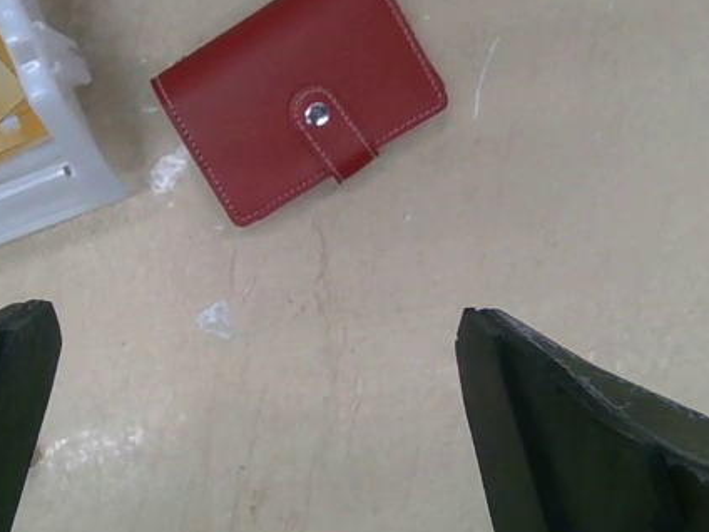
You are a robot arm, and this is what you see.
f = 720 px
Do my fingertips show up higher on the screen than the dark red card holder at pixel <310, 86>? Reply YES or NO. NO.
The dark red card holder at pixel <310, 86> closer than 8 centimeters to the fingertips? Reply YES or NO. NO.
